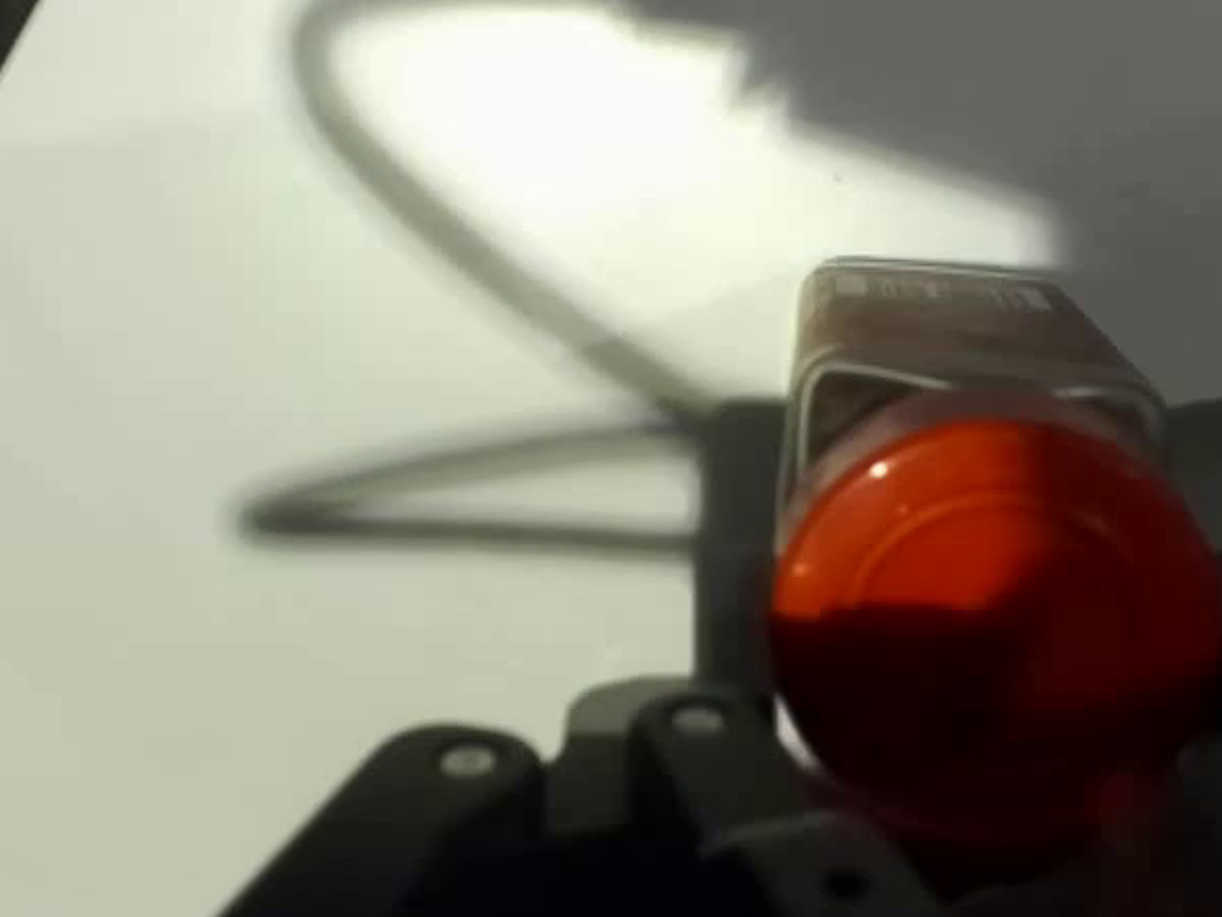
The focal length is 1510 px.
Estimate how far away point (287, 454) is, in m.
0.263
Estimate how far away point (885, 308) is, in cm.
19.7
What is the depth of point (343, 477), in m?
0.264
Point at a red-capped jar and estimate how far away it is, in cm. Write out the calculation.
Pixel: (994, 586)
Opposite edges: (780, 553), (1220, 587)
Size in the image = √((1220 - 780)² + (587 - 553)²) = 441 px
True size ≈ 4.2 cm
Depth = focal length × true size / size in the image = 1510 × 4.2 / 441 = 14.4 cm
